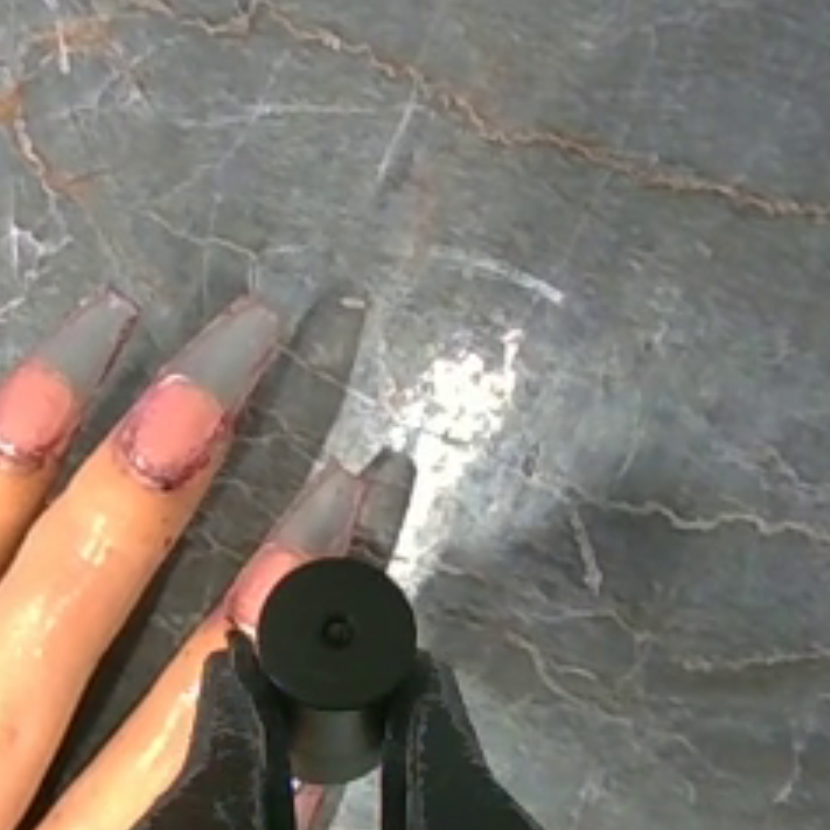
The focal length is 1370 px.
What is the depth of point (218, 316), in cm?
16.0
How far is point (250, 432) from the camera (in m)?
0.177
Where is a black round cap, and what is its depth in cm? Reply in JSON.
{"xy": [334, 639], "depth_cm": 12.8}
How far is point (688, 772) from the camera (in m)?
0.158
